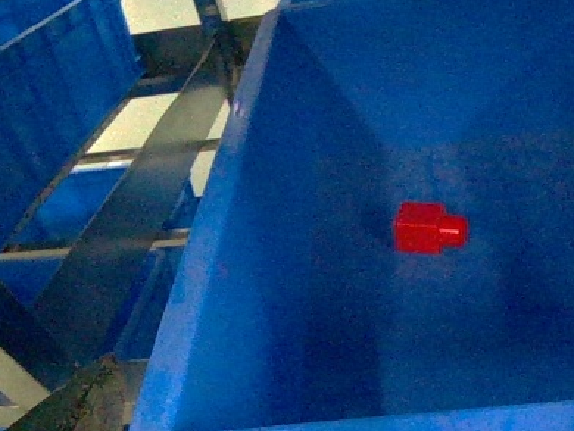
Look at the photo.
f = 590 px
Side to side, the width of the small red block is about 6 cm.
From where the picture was taken, the small red block is about 49 cm away.
